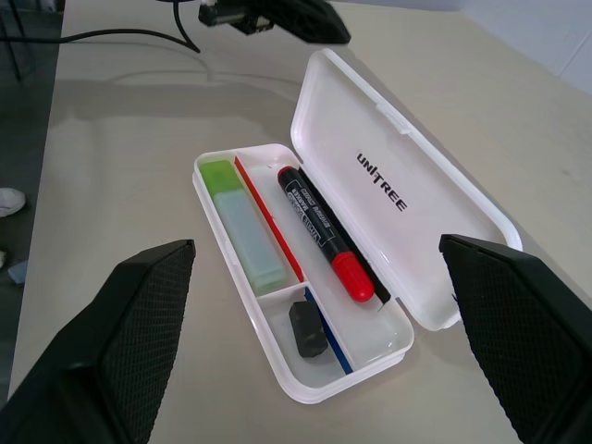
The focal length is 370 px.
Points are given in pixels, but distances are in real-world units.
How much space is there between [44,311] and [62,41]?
329 millimetres

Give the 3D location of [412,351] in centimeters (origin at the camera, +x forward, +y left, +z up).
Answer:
(23.2, -7.7, -8.4)

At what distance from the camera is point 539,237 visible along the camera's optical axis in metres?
0.324

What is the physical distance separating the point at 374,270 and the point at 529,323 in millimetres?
185

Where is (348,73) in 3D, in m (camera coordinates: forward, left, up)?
(0.241, -0.038, 0.098)

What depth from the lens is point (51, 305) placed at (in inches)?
8.39

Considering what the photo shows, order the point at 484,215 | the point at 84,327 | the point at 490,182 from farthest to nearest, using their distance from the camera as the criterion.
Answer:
the point at 490,182 > the point at 484,215 > the point at 84,327

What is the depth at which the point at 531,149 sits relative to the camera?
430 mm

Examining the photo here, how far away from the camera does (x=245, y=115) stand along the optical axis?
14.60 inches

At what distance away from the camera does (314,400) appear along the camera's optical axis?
0.639 ft

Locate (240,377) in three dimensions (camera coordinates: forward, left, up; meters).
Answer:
(0.210, 0.030, -0.091)

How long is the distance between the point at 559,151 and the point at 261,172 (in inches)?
14.74

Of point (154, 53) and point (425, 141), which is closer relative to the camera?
point (425, 141)

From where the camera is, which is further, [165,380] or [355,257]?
[355,257]

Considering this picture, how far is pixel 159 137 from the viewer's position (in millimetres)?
326

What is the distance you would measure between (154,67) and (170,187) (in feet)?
0.602

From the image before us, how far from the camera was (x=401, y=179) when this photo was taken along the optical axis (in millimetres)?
222

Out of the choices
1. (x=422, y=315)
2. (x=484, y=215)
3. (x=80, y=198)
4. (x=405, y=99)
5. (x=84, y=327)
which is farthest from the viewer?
(x=405, y=99)

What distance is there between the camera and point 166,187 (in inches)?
11.40

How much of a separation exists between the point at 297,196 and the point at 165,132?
0.468 ft

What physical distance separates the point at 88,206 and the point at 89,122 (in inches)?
4.07

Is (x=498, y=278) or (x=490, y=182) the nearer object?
(x=498, y=278)

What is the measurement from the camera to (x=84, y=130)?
0.315 m
